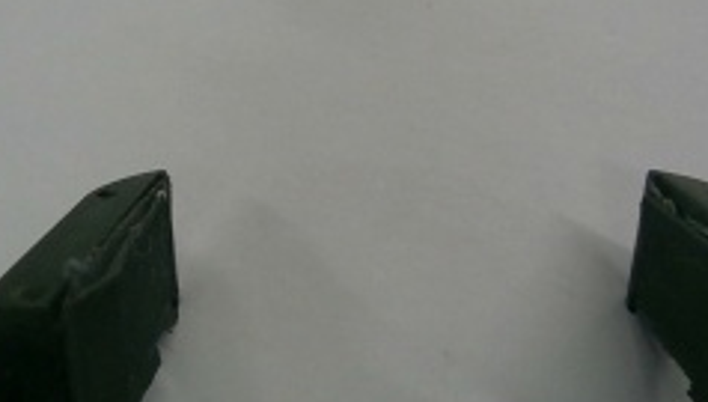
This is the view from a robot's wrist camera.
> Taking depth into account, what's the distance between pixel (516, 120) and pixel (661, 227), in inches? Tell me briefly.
It's about 1.8 inches.
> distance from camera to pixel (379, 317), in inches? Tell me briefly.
4.3 inches, roughly.
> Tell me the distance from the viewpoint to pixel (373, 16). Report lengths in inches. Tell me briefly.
It's about 5.3 inches away.
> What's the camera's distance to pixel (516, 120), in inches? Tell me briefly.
Roughly 4.9 inches.
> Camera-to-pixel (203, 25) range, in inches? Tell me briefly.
Roughly 5.3 inches from the viewpoint.
